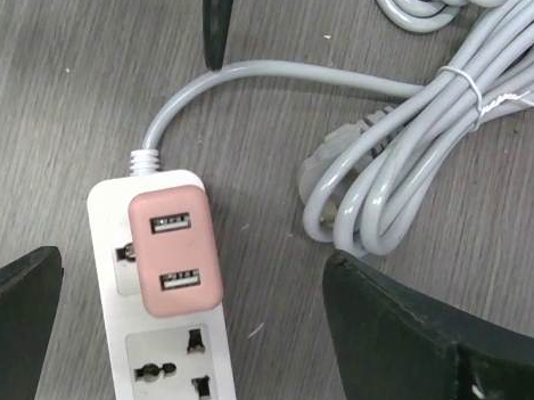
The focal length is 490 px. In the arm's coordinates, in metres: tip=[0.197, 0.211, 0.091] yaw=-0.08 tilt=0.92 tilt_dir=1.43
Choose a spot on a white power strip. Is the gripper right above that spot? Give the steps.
White power strip: at (169, 351)
Where the gripper would land: (186, 259)
Offset right in the image ≈ -0.004 m
Offset up in the image ≈ -0.040 m
Image right, in the arm's axes = (cos(yaw), sin(yaw)) = (cos(-0.08), sin(-0.08)) = (0.997, -0.080)
Image up, in the arm's axes = (-sin(yaw), cos(yaw)) = (0.080, 0.997)
Move = offset right · image right + offset up · image up = -0.004 · (0.997, -0.080) + (-0.040) · (0.080, 0.997) = (-0.007, -0.040) m
Goal = tip + move = (0.197, 0.211) + (-0.007, -0.040) = (0.190, 0.171) m
Distance to move = √((-0.007)² + (-0.040)²) = 0.041 m
Lined up (within 0.02 m)? 0.041 ≥ 0.02, so no
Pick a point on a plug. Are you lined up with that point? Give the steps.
Plug: at (172, 226)
Where the gripper would land: (186, 259)
Offset right in the image ≈ -0.005 m
Offset up in the image ≈ 0.011 m
Image right, in the arm's axes = (cos(yaw), sin(yaw)) = (cos(-0.08), sin(-0.08)) = (0.997, -0.080)
Image up, in the arm's axes = (-sin(yaw), cos(yaw)) = (0.080, 0.997)
Move = offset right · image right + offset up · image up = -0.005 · (0.997, -0.080) + 0.011 · (0.080, 0.997) = (-0.004, 0.011) m
Goal = tip + move = (0.197, 0.211) + (-0.004, 0.011) = (0.193, 0.222) m
Distance to move = √((-0.004)² + 0.011²) = 0.012 m
Lined up (within 0.02 m)? 0.012 < 0.02, so yes
